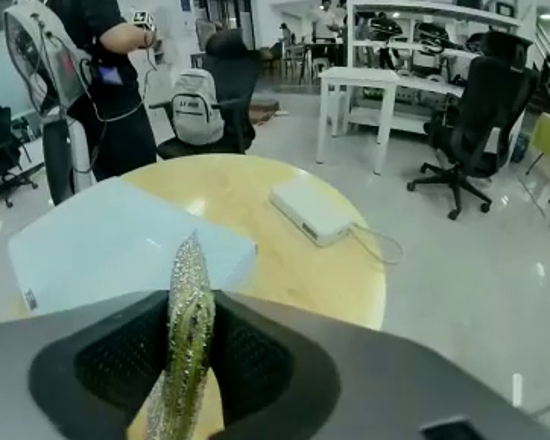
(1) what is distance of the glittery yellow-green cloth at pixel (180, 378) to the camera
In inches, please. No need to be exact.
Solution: 3 inches
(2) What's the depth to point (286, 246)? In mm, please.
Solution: 379 millimetres
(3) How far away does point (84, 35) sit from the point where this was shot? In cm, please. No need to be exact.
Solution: 44 centimetres
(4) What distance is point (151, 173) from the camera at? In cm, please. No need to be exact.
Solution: 53 centimetres
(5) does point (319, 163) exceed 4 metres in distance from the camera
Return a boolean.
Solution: False
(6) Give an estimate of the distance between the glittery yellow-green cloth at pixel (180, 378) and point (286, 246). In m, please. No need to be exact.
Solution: 0.30 metres
